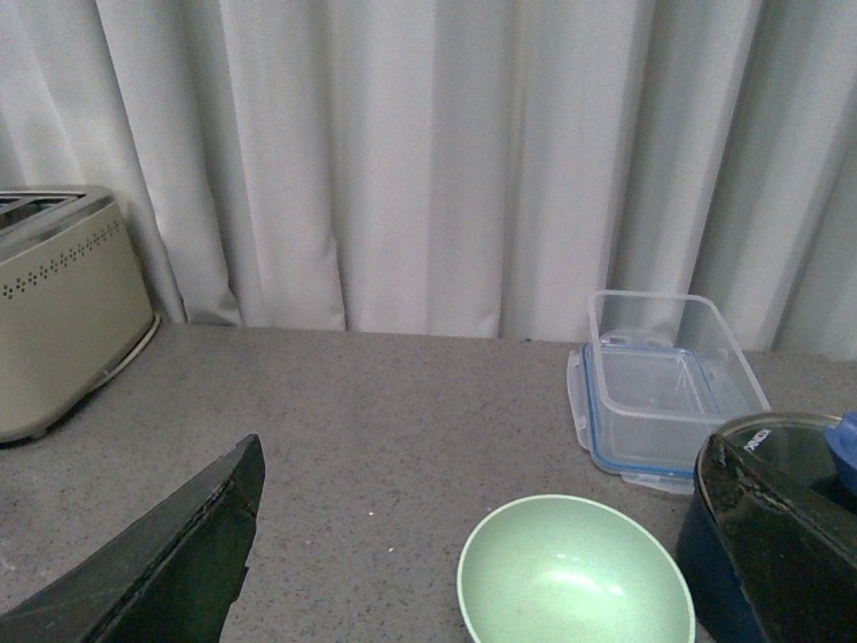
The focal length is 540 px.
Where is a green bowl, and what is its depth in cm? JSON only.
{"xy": [555, 568], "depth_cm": 36.2}
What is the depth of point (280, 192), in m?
0.56
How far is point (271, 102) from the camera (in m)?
0.51
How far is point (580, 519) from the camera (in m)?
0.36
